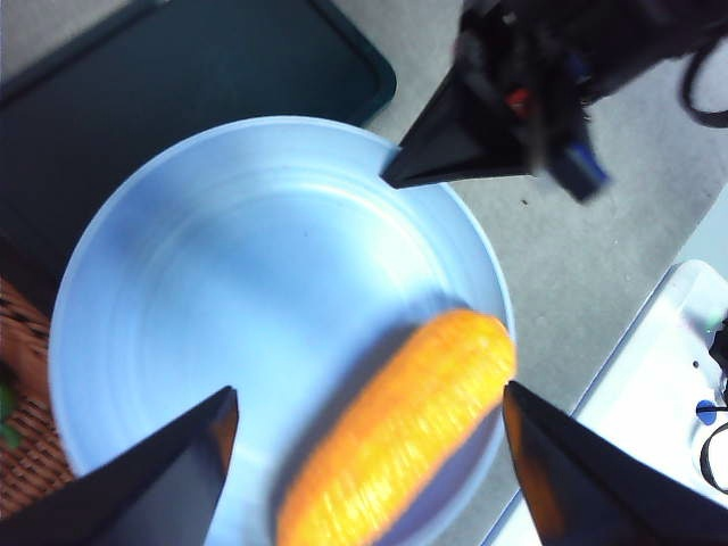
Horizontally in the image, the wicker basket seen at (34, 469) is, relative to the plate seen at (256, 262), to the left.
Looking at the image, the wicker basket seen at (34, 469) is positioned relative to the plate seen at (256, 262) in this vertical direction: down.
